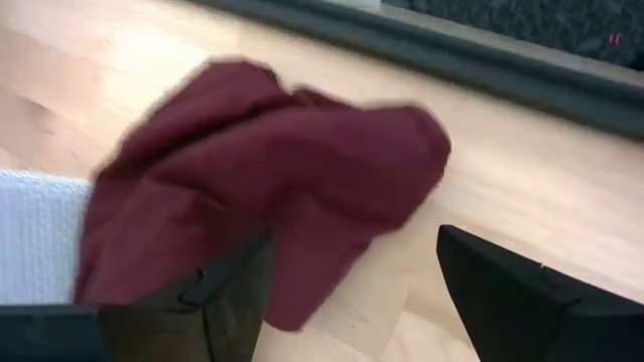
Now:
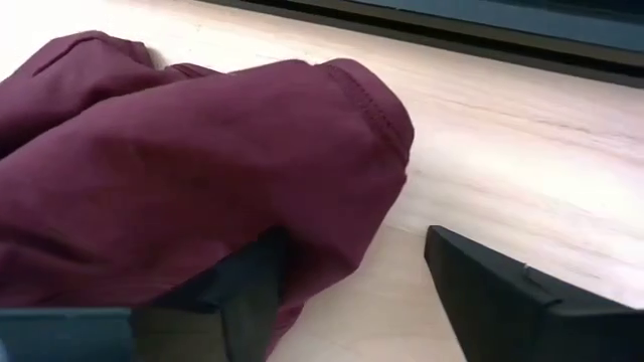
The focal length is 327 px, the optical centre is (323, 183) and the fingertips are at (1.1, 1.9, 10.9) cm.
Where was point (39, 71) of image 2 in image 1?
[216, 87]
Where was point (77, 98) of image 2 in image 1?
[245, 108]
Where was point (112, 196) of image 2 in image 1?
[268, 169]
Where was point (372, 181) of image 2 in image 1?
[420, 179]
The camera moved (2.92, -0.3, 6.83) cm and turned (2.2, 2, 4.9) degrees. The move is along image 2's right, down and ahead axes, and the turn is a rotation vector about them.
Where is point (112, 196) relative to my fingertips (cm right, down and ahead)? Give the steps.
Match in image 1: (268, 169)
Lens distortion: small
Without the rotation = (268, 169) rotated by (-2.2, -2, -4.9) degrees = (256, 187)
Disparity in x = 256 - 112 = 144 px
Pixels from centre = 256 - 323 = -67 px
Depth = (focal length * move right - pixels from centre * move ahead) / disparity = (327 * 2.92 - (-67) * 6.83) / 144 = (954.84 - (-457.61)) / 144 = 1412.45 / 144 = 9.8 cm
Right of the camera = (x - centre x) * depth / focal length = (112 - 323) * 9.8 / 327 = -6.3 cm
Down from the camera = (y - centre y) * depth / focal length = (196 - 183) * 9.8 / 327 = 0.4 cm
From the fingertips = (right, down, depth) - fingertips = (-6.3, 0.4, 9.8) - (1.1, 1.9, 10.9) = (-7.4, -1.5, -1.1) cm
Between the fingers? no
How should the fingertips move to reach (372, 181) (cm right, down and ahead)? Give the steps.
Match in image 1: (420, 179)
Lens distortion: small
Without the rotation = (420, 179) rotated by (-2.2, -2, -4.9) degrees = (408, 184)
Disparity in x = 408 - 372 = 36 px
Pixels from centre = 408 - 323 = 85 px
Depth = (focal length * move right - pixels from centre * move ahead) / disparity = (327 * 2.92 - 85 * 6.83) / 36 = (954.84 - 580.55) / 36 = 374.29 / 36 = 10.4 cm
Right of the camera = (x - centre x) * depth / focal length = (372 - 323) * 10.4 / 327 = 1.6 cm
Down from the camera = (y - centre y) * depth / focal length = (181 - 183) * 10.4 / 327 = -0.1 cm
From the fingertips = (right, down, depth) - fingertips = (1.6, -0.1, 10.4) - (1.1, 1.9, 10.9) = (0.5, -2.0, -0.5) cm
Between the fingers? no
